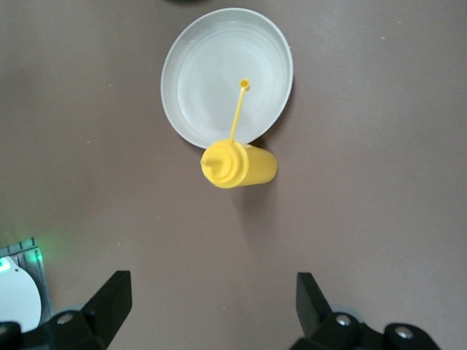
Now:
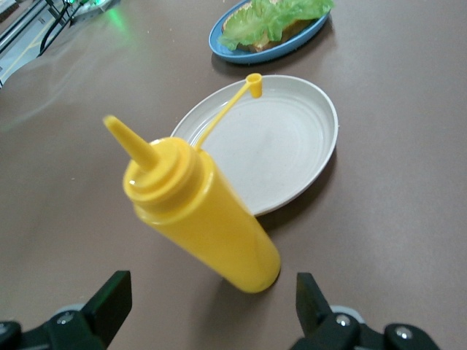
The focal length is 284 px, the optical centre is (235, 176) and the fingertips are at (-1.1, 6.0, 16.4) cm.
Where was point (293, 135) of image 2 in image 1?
[257, 65]
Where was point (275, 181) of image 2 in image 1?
[254, 110]
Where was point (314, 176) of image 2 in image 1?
[284, 105]
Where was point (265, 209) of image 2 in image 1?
[257, 136]
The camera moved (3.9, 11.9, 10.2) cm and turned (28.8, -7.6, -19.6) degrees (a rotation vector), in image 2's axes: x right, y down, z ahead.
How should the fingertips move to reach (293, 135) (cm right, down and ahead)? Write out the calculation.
Match in image 1: (257, 65)
Lens distortion: small
Corrected for the turn = (257, 65) rotated by (-28.8, 7.6, 19.6) degrees = (304, 230)
Shift in y = 230 − 135 = 95 px
Pixels from centre = 230 − 176 = 54 px
Depth = (focal length × move down − pixels from centre × move ahead) ÷ shift = (284 × 11.9 − 54 × 10.2) ÷ 95 = (3379.6 − 550.8) ÷ 95 = 2828.8 ÷ 95 = 29.8 cm
Right of the camera = (x − centre x) × depth ÷ focal length = (293 − 235) × 29.8 ÷ 284 = 6.1 cm
Down from the camera = (y − centre y) × depth ÷ focal length = (135 − 176) × 29.8 ÷ 284 = -4.3 cm
From the fingertips = (right, down, depth) − fingertips = (6.1, -4.3, 29.8) − (-1.1, 6.0, 16.4) = (7.2, -10.3, 13.4) cm
Between the fingers? no
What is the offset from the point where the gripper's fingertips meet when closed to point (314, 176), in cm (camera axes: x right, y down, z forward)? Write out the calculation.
Match in image 1: (284, 105)
Lens distortion: small
Corrected for the turn = (284, 105) rotated by (-28.8, 7.6, 19.6) degrees = (322, 277)
Shift in y = 277 − 176 = 101 px
Pixels from centre = 277 − 176 = 101 px
Depth = (focal length × move down − pixels from centre × move ahead) ÷ shift = (284 × 11.9 − 101 × 10.2) ÷ 101 = (3379.6 − 1030.2) ÷ 101 = 2349.4 ÷ 101 = 23.3 cm
Right of the camera = (x − centre x) × depth ÷ focal length = (314 − 235) × 23.3 ÷ 284 = 6.5 cm
Down from the camera = (y − centre y) × depth ÷ focal length = (176 − 176) × 23.3 ÷ 284 = 0.0 cm
From the fingertips = (right, down, depth) − fingertips = (6.5, 0.0, 23.3) − (-1.1, 6.0, 16.4) = (7.6, -6.0, 6.9) cm
Between the fingers? no
